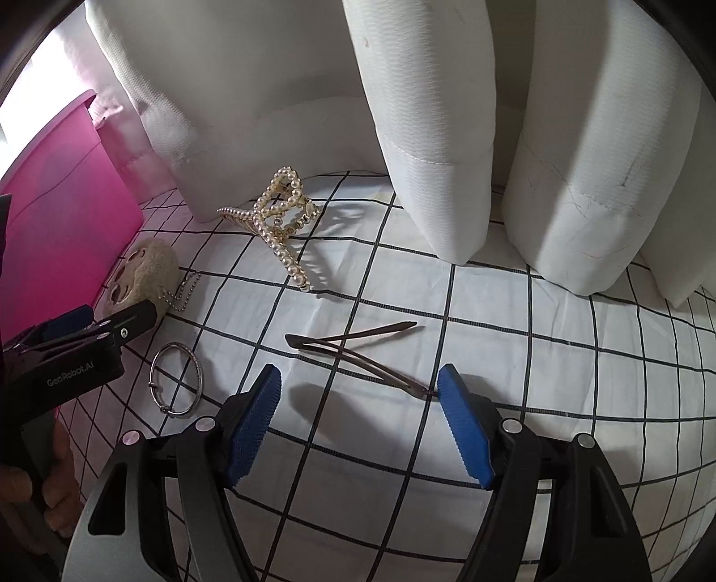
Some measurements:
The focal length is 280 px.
Tell me the distance between the camera and point (484,460). Answer in a sentence. -> In camera coordinates, point (484,460) has a depth of 6.5 centimeters.
Is point (239,219) set back farther from the camera than point (392,427)? -> Yes.
closer to camera: point (314,72) or point (457,517)? Answer in a sentence. -> For point (314,72) versus point (457,517), closer to the camera is point (457,517).
In this picture, how far from the camera is point (385,434)? Answer in a sentence. -> The range from the camera to point (385,434) is 11.5 centimeters.
Depth estimate for point (283,359), please. Answer in a sentence. -> Measured from the camera, point (283,359) is 13.9 centimeters away.
distance from point (385,434) to point (283,359)? Answer in a sentence. -> The Euclidean distance from point (385,434) to point (283,359) measures 6.4 centimeters.
Estimate the distance that separates point (392,427) and point (239,219). Answer in a sentence. -> Point (392,427) and point (239,219) sit about 16.1 centimeters from each other.
